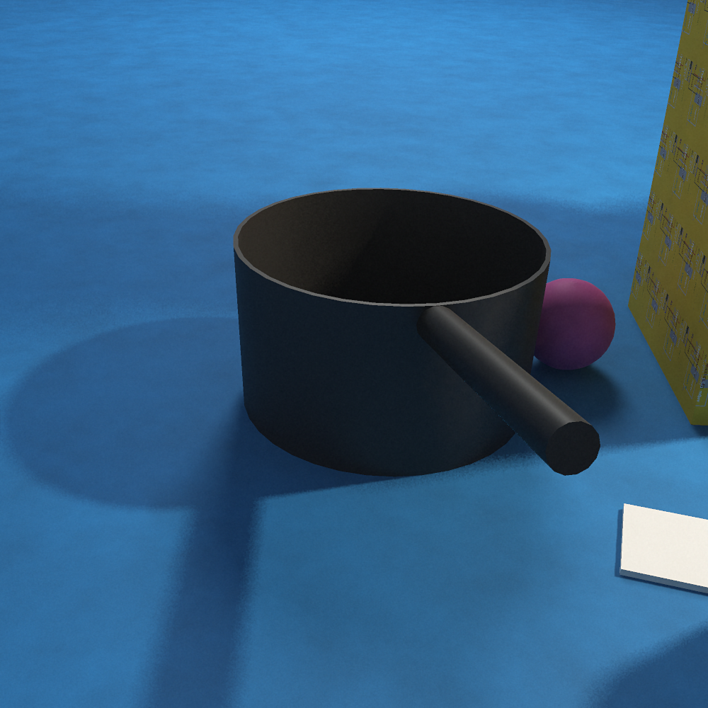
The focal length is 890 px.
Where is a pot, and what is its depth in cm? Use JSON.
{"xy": [381, 355], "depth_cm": 49.2}
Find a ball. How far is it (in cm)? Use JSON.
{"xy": [573, 324], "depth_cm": 61.3}
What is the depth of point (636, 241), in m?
0.889
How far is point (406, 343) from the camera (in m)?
0.488
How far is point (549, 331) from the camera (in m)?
0.620
